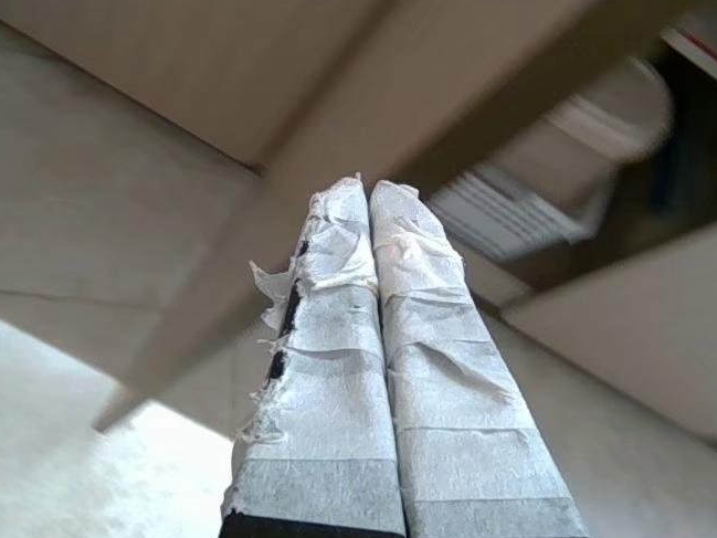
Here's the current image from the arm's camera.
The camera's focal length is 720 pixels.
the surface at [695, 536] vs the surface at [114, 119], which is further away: the surface at [695, 536]
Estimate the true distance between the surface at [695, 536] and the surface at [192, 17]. about 107.4 centimetres
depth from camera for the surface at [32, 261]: about 85.9 centimetres
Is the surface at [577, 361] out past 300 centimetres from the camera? no
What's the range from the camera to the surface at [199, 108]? about 91.2 centimetres
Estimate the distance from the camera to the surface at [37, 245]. about 86.6 centimetres
